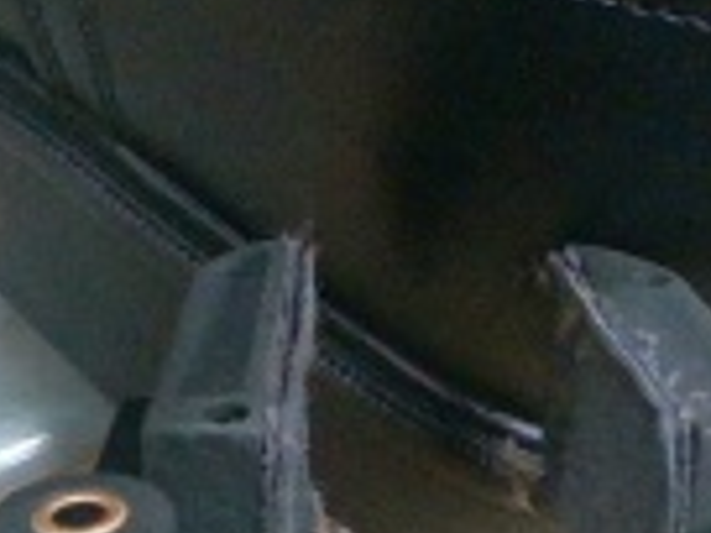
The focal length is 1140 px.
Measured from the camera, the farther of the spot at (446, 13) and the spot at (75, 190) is the spot at (75, 190).
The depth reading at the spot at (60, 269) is 14.6cm.
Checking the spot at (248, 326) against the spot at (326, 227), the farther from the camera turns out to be the spot at (326, 227).
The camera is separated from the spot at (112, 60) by 11.5cm.
